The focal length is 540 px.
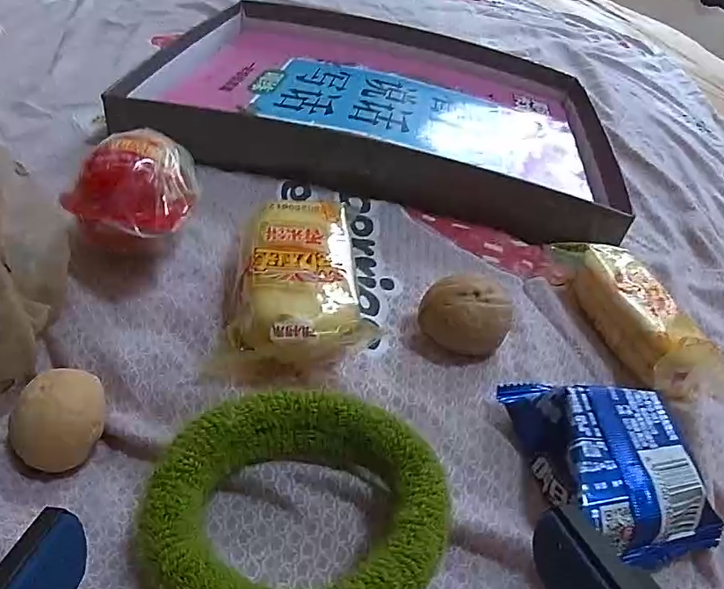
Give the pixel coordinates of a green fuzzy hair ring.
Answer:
(293, 527)

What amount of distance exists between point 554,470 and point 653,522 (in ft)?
0.121

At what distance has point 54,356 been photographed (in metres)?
0.165

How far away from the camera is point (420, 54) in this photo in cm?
43.7

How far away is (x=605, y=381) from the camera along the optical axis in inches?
7.97

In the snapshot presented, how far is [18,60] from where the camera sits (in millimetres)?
359

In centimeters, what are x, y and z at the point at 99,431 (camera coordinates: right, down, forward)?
(-7.8, 4.0, 14.4)

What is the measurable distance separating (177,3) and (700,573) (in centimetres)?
61.6

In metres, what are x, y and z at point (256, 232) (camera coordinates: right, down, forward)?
(-0.040, -0.024, 0.202)

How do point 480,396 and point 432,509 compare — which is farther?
point 480,396

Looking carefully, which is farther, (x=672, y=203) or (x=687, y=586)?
(x=672, y=203)

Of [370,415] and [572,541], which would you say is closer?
[572,541]

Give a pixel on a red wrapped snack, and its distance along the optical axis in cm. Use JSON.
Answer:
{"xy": [134, 189], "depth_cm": 18.1}

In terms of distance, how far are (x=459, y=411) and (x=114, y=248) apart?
141 millimetres

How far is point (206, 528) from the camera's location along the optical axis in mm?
131

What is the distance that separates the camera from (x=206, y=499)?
0.449ft

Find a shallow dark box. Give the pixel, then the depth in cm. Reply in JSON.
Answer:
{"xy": [372, 171], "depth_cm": 27.4}

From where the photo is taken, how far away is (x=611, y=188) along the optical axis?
0.305 m

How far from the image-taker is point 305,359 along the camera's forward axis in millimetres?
170

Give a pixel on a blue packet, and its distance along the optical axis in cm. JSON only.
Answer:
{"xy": [613, 470], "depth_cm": 14.4}

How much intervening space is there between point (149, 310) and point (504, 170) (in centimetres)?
23.2
